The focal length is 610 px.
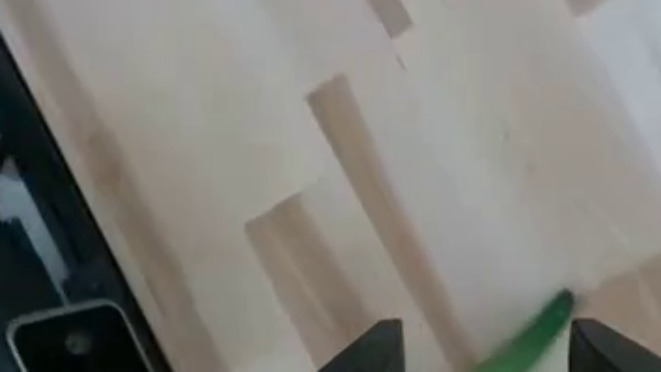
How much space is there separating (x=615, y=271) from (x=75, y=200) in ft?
0.649

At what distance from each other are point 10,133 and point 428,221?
172mm

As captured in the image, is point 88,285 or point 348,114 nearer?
point 348,114

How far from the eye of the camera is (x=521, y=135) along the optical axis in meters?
0.179

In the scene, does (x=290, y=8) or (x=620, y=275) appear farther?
(x=290, y=8)

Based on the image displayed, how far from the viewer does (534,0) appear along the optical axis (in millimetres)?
177

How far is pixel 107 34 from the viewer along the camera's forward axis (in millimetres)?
242

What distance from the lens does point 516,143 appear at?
0.179m

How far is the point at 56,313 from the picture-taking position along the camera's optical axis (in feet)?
0.678

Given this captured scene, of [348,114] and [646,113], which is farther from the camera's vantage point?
[348,114]

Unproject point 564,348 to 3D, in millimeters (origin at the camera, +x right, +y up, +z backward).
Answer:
(72, -49, -173)

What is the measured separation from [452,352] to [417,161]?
2.46 inches

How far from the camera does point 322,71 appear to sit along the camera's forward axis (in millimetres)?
206

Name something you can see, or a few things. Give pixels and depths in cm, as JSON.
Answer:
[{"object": "green chili", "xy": [506, 363], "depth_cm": 17.7}]

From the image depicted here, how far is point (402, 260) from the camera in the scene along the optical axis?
0.638ft

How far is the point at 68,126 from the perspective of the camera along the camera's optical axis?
0.823 feet

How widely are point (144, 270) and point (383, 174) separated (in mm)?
101

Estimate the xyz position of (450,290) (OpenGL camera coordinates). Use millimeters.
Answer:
(39, -33, -188)
